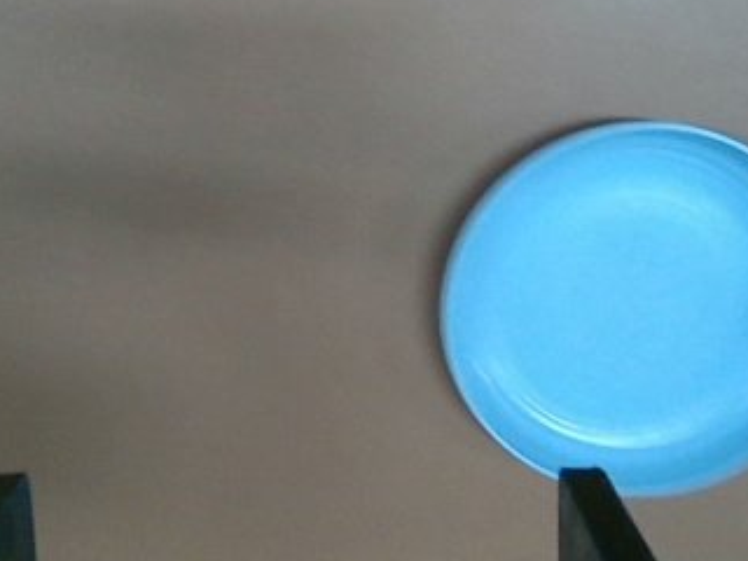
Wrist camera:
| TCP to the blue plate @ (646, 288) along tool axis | 29.9 centimetres |
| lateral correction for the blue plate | Right: 16.3 centimetres |
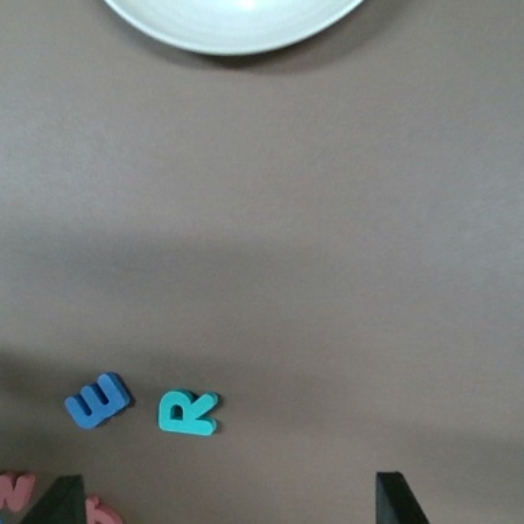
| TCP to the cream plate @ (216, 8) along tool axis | 15.4 centimetres |
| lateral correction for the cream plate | Left: 1.6 centimetres |
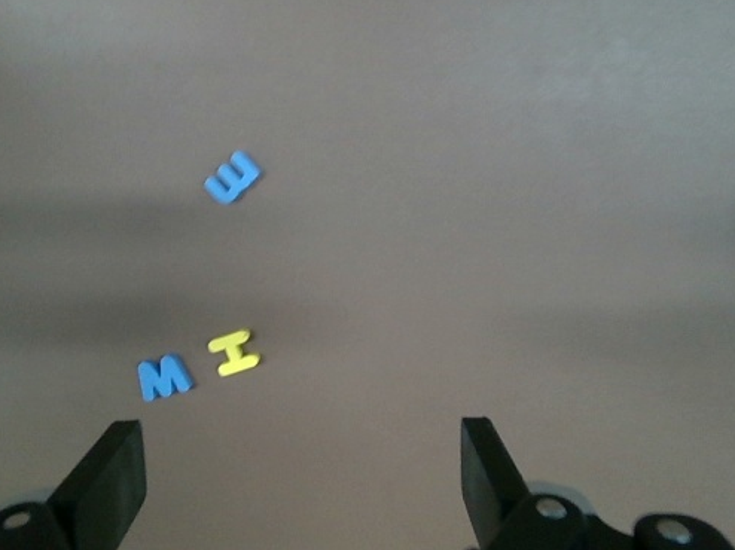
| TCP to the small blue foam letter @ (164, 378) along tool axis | 27.0 centimetres |
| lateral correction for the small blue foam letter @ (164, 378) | Left: 12.2 centimetres |
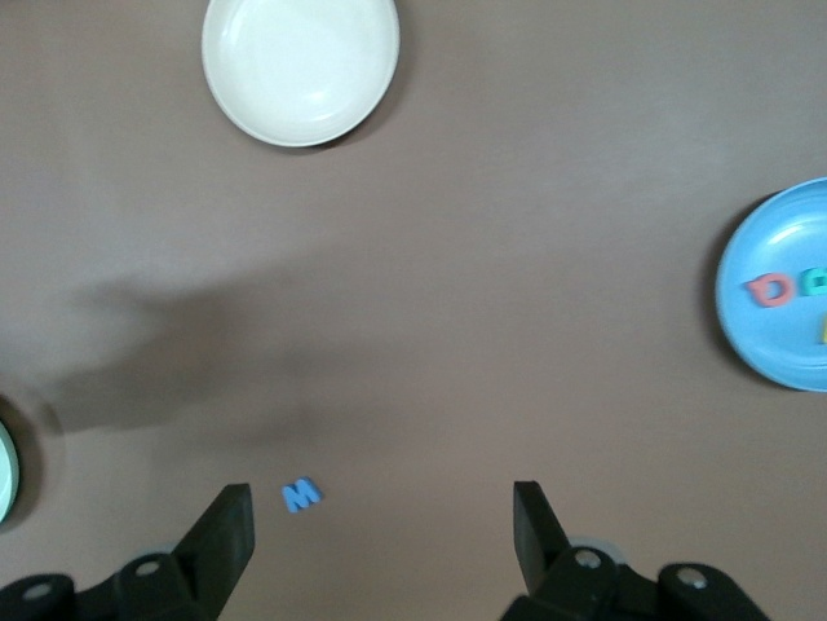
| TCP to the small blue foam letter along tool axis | 37.4 centimetres |
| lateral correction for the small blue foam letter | Left: 11.5 centimetres |
